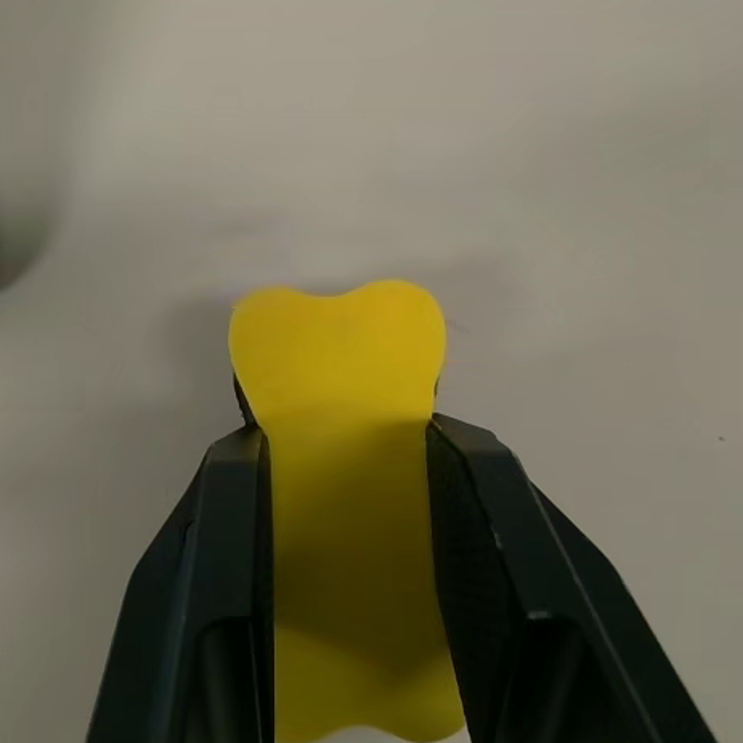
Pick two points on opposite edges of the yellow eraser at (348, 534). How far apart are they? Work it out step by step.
Physical size ≈ 6.1 cm
Endpoints: (335, 295), (359, 726)
Apparent size = √((359 − 335)² + (726 − 295)²) = 432 px
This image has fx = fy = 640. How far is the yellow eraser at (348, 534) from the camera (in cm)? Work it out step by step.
Distance = focal length × physical size ÷ apparent size = 640 × 6.1 ÷ 432 = 9.0 cm
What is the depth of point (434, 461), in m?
0.087
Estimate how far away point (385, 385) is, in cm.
9.4
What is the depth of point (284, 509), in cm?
8.9
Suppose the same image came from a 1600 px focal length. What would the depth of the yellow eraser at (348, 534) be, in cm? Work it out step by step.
Distance = focal length × physical size ÷ apparent size = 1600 × 6.1 ÷ 432 = 22.6 cm
